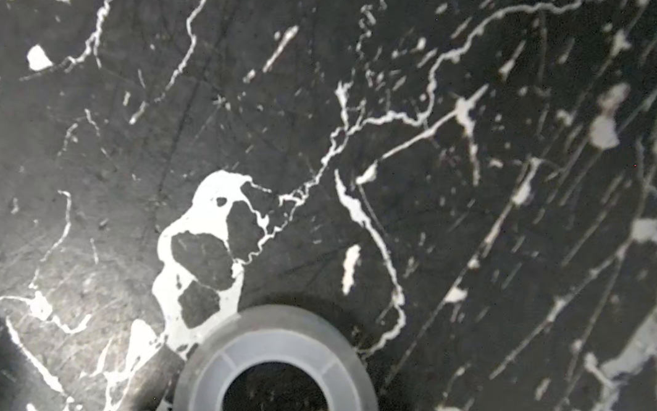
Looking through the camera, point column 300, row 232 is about ten centimetres away.
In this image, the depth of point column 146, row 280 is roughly ten centimetres.
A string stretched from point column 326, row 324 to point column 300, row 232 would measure two centimetres.
